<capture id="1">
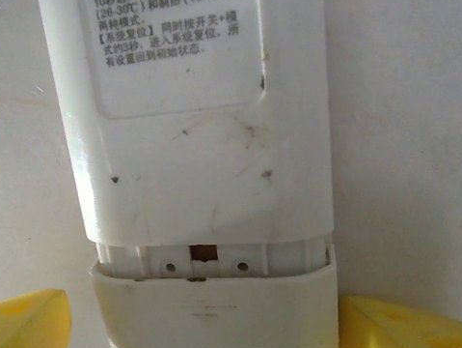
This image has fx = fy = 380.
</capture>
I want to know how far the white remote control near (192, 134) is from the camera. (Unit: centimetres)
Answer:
7.0 cm
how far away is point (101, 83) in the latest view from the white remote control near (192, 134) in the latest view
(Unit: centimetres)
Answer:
2.0 cm
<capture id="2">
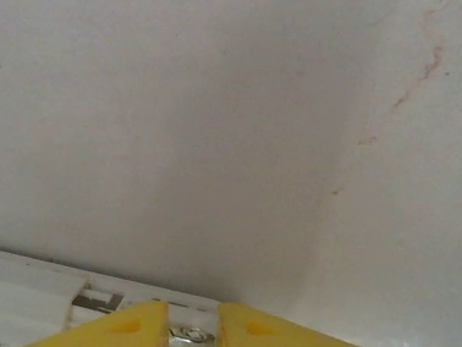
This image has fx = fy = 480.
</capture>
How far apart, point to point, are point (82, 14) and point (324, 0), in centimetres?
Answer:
4.9 cm
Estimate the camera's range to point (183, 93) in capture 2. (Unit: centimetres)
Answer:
9.9 cm
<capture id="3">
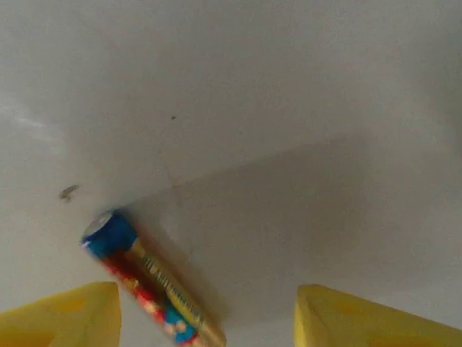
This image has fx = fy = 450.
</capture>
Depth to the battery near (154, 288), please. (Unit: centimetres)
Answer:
9.5 cm
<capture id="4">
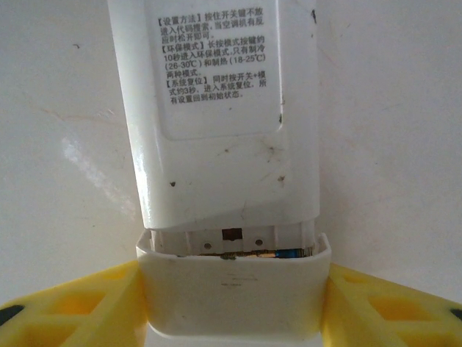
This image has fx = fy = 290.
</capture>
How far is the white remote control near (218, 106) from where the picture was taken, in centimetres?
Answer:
7.3 cm
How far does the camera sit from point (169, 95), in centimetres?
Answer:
7.3 cm
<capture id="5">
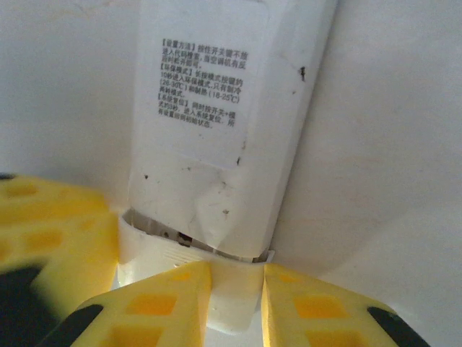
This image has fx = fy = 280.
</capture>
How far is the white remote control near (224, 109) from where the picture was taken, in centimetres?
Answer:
7.4 cm
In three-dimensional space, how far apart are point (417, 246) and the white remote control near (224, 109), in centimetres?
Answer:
6.5 cm
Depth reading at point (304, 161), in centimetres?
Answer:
8.5 cm
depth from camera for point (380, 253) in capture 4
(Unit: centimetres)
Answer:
10.0 cm
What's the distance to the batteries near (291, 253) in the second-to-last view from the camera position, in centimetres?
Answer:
8.3 cm
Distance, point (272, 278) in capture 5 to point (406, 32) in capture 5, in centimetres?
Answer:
7.1 cm
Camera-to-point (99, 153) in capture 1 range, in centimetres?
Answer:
7.4 cm
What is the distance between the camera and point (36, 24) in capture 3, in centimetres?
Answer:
7.7 cm
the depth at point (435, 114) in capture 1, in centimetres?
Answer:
8.0 cm
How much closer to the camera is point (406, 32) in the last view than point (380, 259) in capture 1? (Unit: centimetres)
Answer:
2.1 cm
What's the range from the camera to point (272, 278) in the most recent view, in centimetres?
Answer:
7.8 cm
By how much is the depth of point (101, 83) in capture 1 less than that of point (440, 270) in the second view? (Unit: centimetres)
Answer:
3.4 cm
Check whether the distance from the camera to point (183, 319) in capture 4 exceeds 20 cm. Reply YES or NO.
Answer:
NO
